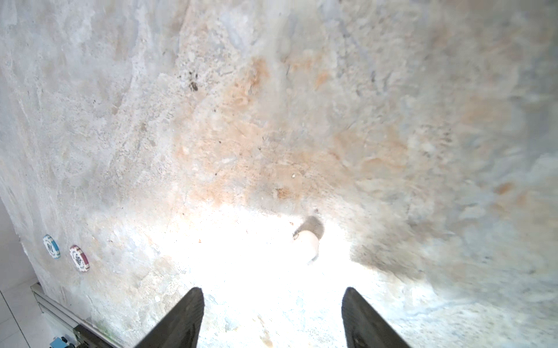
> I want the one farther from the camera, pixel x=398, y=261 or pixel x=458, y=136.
pixel x=398, y=261
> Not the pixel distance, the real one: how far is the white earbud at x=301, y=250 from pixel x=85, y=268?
about 0.336m
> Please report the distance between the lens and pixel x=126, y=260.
about 0.228m
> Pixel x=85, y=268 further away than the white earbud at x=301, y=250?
yes
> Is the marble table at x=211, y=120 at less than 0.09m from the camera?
no
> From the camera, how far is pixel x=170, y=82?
about 0.131m
